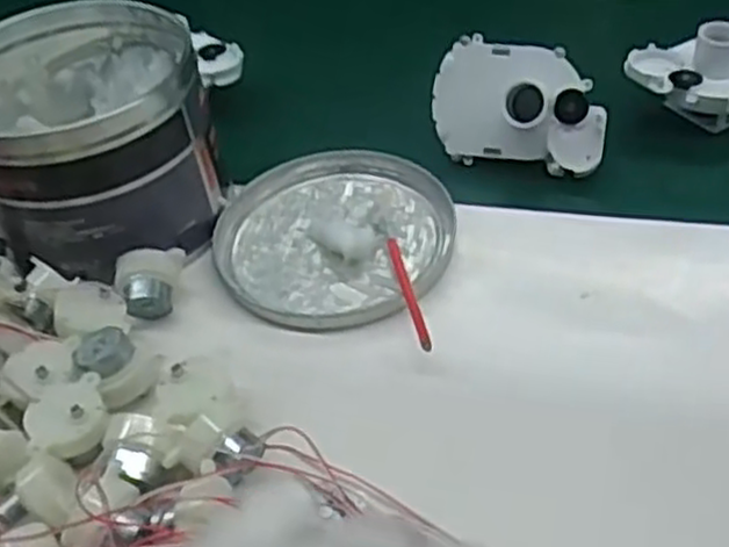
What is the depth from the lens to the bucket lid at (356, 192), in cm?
46.4
